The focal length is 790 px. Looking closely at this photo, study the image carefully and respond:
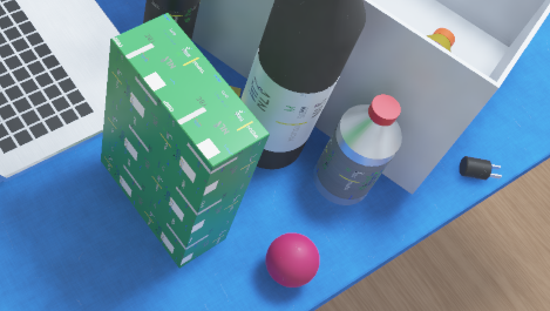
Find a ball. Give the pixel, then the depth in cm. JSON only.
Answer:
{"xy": [292, 259], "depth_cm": 80.1}

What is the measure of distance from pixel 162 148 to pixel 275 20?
0.524 feet

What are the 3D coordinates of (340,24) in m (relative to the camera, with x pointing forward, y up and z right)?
(0.711, 0.118, 0.059)

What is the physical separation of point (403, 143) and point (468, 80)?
13.7 centimetres

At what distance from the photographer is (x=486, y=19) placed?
1.086m

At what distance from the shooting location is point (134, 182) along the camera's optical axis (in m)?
0.812

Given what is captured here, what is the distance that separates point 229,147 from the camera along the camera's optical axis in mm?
655

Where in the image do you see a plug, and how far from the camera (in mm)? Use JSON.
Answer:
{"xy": [477, 168], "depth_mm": 954}

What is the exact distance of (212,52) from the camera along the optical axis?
0.975 metres

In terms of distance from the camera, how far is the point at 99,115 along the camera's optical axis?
0.883 metres

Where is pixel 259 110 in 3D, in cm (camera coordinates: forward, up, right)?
(83.0, 4.7, -1.6)

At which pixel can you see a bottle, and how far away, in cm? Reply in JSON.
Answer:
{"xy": [305, 49], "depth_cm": 72.7}

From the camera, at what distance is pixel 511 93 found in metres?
1.059

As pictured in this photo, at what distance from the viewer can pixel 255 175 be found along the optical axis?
904mm

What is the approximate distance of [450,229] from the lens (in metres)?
1.927
